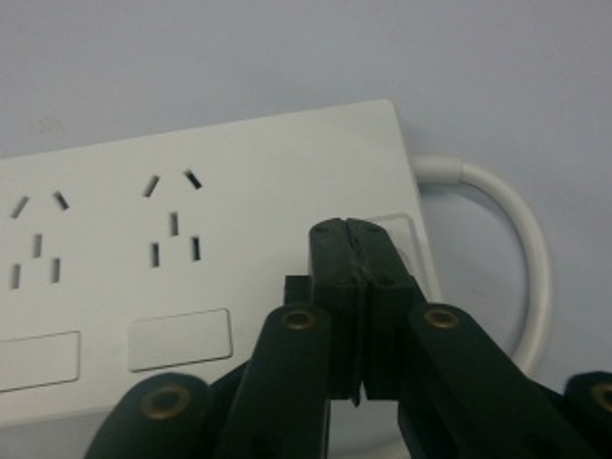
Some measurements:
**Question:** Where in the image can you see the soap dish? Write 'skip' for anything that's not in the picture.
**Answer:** skip

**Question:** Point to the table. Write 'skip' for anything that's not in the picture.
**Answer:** (570, 87)

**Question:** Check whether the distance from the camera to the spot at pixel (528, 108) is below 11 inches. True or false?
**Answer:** True

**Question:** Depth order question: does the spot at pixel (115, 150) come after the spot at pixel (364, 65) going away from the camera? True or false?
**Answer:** False

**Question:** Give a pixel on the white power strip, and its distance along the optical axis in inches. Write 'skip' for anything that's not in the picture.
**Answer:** (142, 259), 5.0 inches

